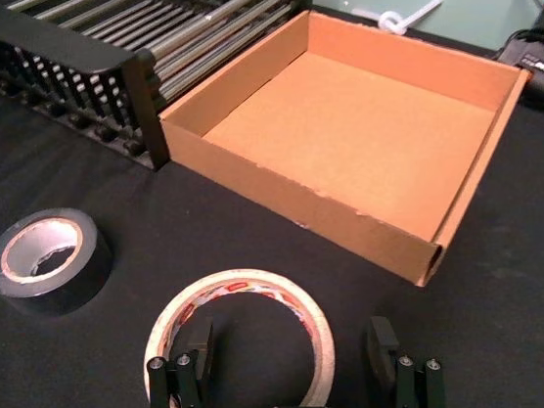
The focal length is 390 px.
Estimate depth: the white tape at pixel (242,340). Answer in a sentence. The estimated depth of the white tape at pixel (242,340) from the camera is 19.8 cm.
Depth difference? point (130,23) vs. point (188,386). Answer in a sentence. Seen from the camera, point (130,23) lies further off than point (188,386) by about 28.9 cm.
Compute the depth of point (447,374) in camera coordinates. Answer in a sentence. The camera sees point (447,374) at a depth of 18.3 cm.
Is point (115,305) nearer to the point the photo was taken from than point (343,375)? True or false? false
What distance separates point (33,368) from the camera? Answer in a sentence. Relative to the camera, point (33,368) sits at a depth of 19.3 cm.
